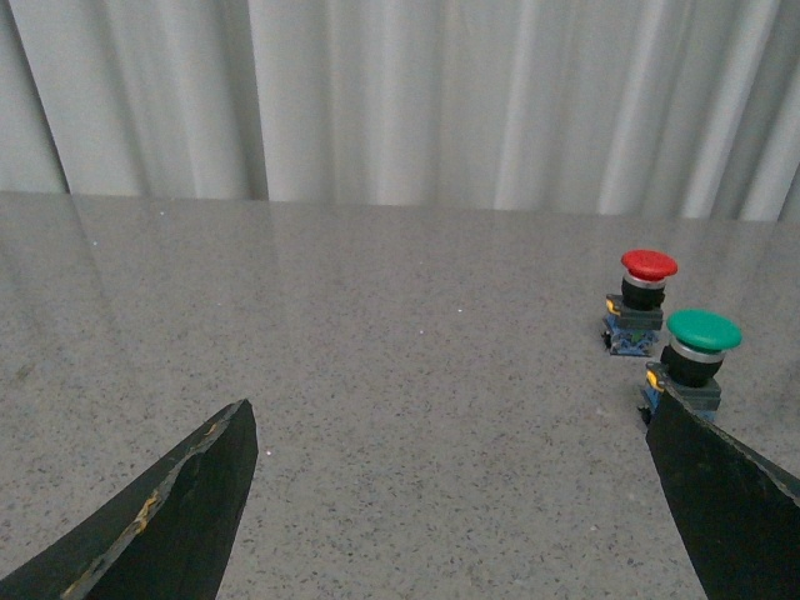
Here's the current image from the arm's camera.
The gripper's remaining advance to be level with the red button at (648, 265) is 24 centimeters.
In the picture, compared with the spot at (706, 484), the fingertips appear higher.
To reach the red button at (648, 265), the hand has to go right.
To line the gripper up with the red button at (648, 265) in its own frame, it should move 17 centimeters right and 8 centimeters down.
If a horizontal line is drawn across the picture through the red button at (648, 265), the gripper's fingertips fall below it.
